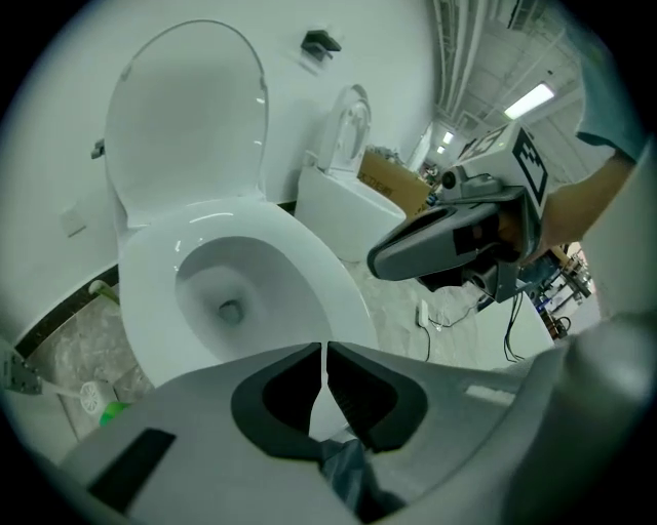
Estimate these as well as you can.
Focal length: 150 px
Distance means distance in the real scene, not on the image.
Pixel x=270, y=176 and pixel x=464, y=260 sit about 988 mm from each other.
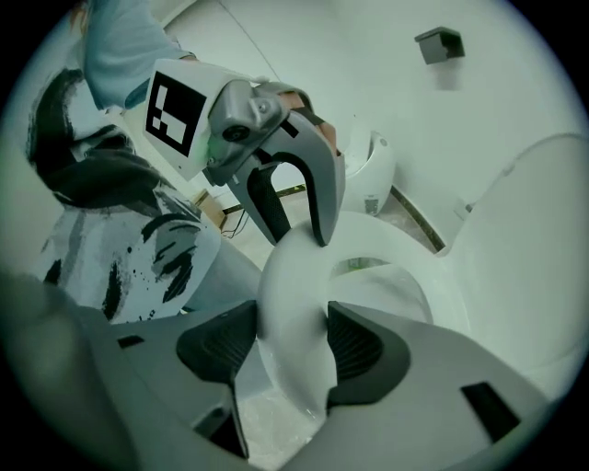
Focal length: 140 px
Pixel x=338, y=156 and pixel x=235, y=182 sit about 96 mm from each other.
